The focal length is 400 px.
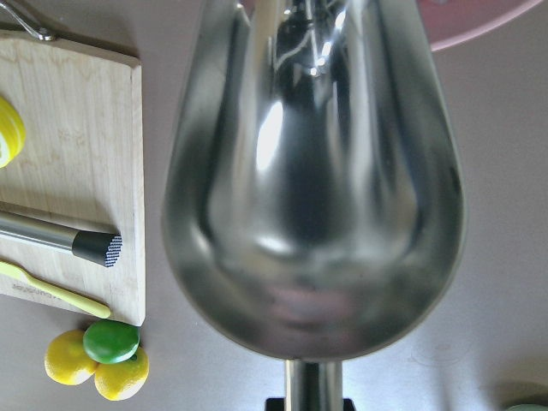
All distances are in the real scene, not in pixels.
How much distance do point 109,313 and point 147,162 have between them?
0.217m

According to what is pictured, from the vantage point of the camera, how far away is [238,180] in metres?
0.103

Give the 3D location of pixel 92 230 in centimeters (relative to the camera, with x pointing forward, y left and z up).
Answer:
(38.0, 17.5, -2.5)

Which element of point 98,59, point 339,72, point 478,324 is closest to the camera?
point 339,72

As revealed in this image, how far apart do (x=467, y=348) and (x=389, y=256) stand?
16.63 inches

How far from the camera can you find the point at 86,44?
0.923ft

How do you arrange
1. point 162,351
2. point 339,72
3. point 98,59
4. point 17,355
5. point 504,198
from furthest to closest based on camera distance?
point 17,355 > point 162,351 > point 504,198 > point 98,59 > point 339,72

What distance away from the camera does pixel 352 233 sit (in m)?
0.099

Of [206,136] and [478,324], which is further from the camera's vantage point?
[478,324]

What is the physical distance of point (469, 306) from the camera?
0.403 metres

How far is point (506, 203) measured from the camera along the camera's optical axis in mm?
321

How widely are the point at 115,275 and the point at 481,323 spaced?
15.39 inches

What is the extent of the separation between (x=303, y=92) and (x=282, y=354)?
7.4 cm

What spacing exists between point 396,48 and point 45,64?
255mm

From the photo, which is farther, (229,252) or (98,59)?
(98,59)

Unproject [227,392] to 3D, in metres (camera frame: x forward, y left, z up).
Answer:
(0.589, 0.071, -0.280)

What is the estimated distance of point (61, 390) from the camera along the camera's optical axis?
0.666m

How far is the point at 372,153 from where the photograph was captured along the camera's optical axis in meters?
0.106

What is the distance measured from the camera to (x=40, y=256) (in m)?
0.416

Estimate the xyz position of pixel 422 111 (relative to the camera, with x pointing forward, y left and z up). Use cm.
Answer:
(12.8, -4.8, 3.0)

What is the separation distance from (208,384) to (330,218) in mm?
559

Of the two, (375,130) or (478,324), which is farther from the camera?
(478,324)

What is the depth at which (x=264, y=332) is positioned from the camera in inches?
3.46
